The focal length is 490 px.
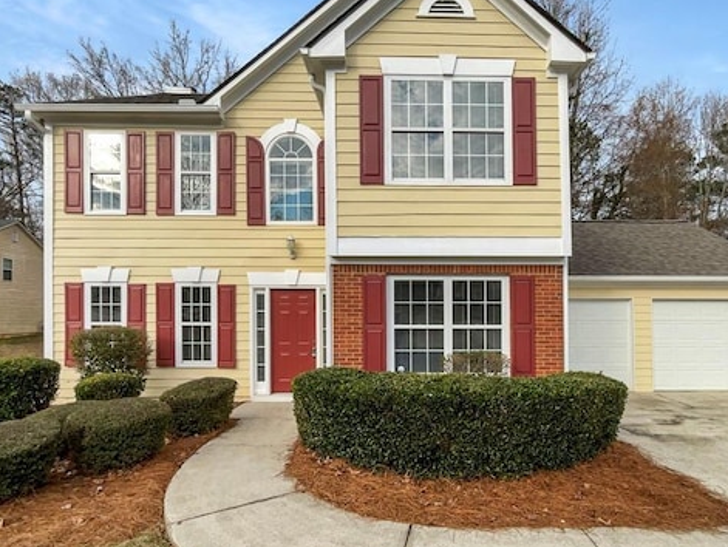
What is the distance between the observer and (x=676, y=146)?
72.2 feet

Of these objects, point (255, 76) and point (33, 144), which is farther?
point (33, 144)

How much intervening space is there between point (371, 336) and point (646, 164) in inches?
767

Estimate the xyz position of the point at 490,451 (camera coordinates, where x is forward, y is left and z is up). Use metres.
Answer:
(4.98, -1.32, -1.85)

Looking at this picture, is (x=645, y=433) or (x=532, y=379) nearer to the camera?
(x=532, y=379)

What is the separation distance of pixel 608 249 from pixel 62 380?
1223cm

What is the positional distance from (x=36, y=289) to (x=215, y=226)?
20.8 metres

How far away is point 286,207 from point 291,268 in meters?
1.26

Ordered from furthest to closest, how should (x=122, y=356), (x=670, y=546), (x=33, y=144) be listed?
(x=33, y=144), (x=122, y=356), (x=670, y=546)

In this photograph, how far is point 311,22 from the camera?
10.4m

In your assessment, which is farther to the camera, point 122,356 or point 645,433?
point 122,356

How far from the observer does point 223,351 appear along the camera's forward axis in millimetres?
10195

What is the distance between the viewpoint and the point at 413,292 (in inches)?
295

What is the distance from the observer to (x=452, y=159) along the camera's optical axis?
286 inches

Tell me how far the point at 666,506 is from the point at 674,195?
21.9m

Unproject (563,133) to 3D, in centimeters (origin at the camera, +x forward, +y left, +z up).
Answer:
(717, -303, 212)

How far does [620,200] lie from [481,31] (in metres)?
17.0

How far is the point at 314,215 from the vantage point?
10.2m

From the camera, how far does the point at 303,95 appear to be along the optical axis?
408 inches

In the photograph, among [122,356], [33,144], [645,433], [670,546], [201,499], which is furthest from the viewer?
[33,144]

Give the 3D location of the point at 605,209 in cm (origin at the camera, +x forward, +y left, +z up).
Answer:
(2118, -1089, 290)

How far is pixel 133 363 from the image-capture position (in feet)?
32.4

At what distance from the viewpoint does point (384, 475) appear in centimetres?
520
